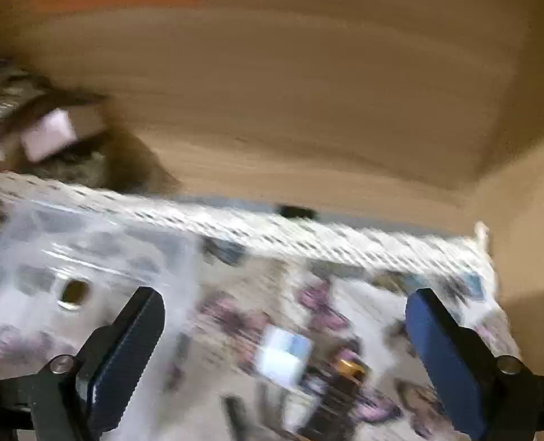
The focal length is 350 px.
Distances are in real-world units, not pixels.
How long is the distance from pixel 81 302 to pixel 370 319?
0.767ft

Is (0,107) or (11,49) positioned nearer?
(0,107)

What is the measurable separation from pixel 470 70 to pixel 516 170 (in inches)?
4.12

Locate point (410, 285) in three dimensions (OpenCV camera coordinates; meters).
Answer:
(0.130, 0.062, 0.308)

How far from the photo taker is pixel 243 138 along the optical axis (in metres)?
0.37

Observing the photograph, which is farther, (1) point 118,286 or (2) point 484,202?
(2) point 484,202

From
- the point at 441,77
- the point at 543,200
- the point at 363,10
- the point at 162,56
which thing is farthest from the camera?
the point at 162,56

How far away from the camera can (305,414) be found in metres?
0.22

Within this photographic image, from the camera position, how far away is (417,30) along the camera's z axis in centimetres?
25.9

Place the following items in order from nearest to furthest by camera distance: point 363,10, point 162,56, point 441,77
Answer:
point 363,10, point 441,77, point 162,56

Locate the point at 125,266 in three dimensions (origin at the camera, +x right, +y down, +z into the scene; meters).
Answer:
(-0.134, 0.043, 0.298)

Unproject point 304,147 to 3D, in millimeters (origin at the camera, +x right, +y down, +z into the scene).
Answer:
(34, -77, 363)

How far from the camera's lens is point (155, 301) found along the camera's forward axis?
4.15 inches

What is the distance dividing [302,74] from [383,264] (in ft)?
0.65

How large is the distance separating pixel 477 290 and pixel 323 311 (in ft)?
0.50

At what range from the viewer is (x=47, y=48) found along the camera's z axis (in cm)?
30.8

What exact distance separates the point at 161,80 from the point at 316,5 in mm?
173

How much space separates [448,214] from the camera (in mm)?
385

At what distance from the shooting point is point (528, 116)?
0.799 feet

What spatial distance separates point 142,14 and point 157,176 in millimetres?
194

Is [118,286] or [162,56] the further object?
[162,56]

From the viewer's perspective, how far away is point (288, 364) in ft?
0.74

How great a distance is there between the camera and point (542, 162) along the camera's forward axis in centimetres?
22.4
